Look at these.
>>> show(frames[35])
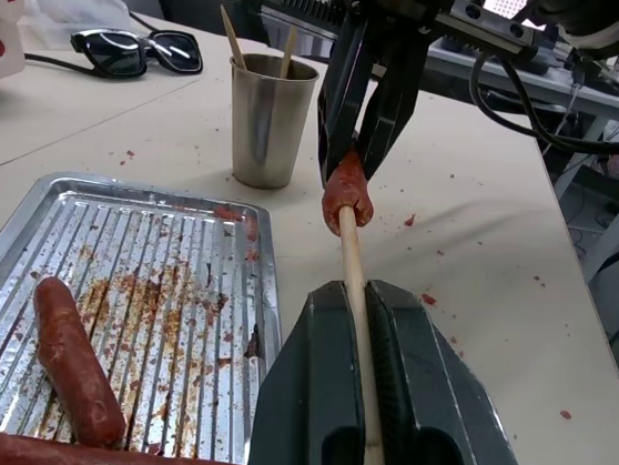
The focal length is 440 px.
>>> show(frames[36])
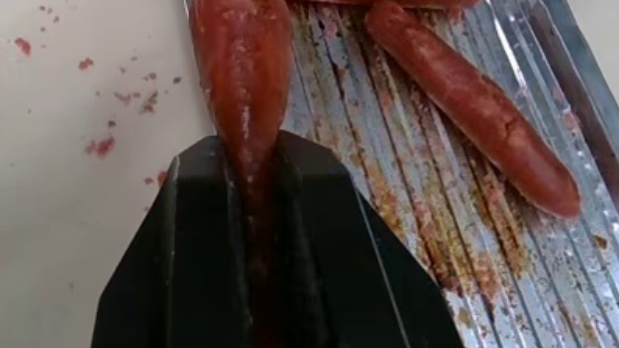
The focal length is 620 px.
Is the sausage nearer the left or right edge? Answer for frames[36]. Right.
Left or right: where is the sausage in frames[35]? Left.
